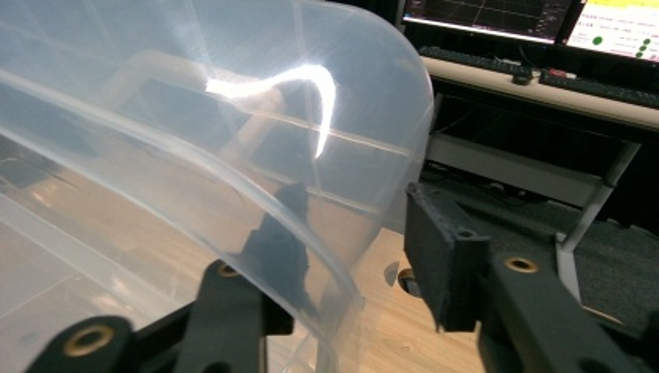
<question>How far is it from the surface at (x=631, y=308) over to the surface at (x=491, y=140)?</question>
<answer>95 centimeters</answer>
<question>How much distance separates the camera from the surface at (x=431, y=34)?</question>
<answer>167 centimeters</answer>
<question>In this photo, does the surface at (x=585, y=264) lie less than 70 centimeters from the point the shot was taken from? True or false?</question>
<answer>false</answer>
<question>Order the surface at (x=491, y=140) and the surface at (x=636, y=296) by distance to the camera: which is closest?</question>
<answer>the surface at (x=636, y=296)</answer>
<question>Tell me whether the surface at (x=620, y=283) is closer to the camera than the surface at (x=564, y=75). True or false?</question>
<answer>false</answer>
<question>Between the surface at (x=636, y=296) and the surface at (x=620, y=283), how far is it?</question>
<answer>7 centimeters</answer>
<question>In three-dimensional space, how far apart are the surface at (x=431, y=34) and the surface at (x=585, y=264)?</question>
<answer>130 centimeters</answer>
